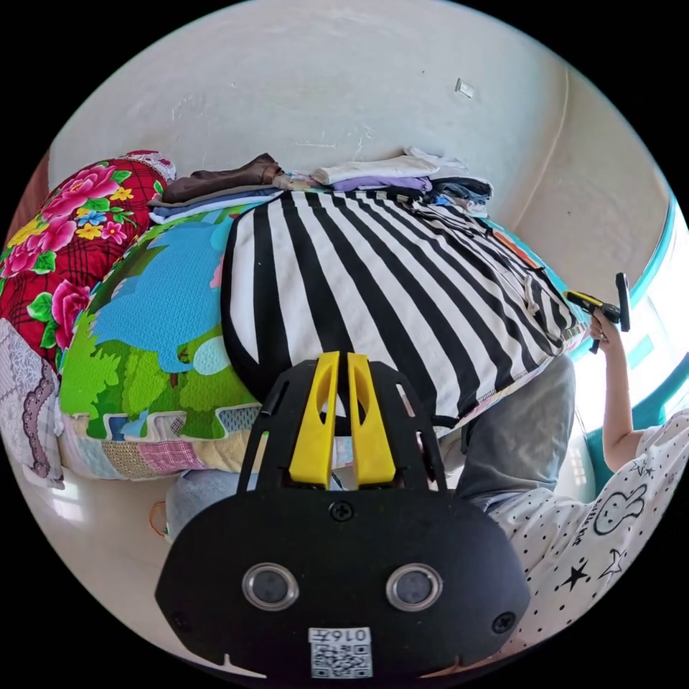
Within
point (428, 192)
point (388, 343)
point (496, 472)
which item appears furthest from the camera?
point (428, 192)

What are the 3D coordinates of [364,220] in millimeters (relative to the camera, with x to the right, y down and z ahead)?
(52, -399, 534)

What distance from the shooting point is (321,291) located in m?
0.333

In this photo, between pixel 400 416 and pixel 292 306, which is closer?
pixel 400 416

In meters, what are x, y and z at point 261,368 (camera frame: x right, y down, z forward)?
(-0.107, 0.020, 0.240)

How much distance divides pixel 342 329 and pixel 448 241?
0.514 m

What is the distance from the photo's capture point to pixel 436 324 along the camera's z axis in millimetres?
326

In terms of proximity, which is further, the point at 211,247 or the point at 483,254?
the point at 483,254

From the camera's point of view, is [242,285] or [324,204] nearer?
[242,285]

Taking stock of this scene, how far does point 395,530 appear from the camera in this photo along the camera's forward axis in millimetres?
41

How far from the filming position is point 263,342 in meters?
0.260

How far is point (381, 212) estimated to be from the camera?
599mm

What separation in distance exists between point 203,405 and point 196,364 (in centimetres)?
6.3

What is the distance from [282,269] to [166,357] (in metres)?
0.251

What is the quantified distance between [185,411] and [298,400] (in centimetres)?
22.4

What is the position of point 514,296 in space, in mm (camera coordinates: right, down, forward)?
(451, -151, 421)

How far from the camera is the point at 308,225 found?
18.43 inches

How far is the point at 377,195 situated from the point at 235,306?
2.521ft

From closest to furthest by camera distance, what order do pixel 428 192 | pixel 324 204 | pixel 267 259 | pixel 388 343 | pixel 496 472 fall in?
1. pixel 388 343
2. pixel 267 259
3. pixel 496 472
4. pixel 324 204
5. pixel 428 192

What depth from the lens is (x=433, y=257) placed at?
0.454m

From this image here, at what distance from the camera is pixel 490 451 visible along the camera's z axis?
1.784 feet

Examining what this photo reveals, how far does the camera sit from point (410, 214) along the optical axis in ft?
2.112

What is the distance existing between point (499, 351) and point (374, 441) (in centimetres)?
36.7
